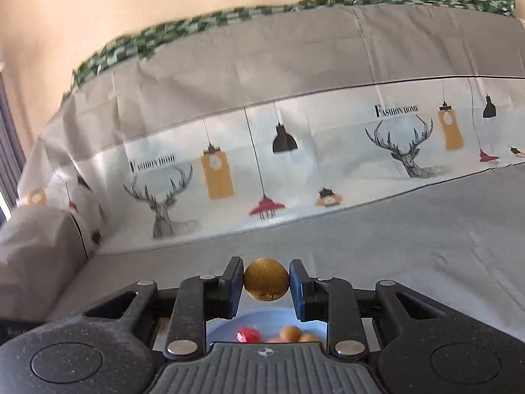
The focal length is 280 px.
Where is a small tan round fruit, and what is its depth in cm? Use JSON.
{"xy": [266, 276], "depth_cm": 13.3}
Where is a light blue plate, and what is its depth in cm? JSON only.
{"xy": [272, 319], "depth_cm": 34.8}
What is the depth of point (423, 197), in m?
0.528
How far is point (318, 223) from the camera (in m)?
0.545
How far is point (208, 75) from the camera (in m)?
0.618
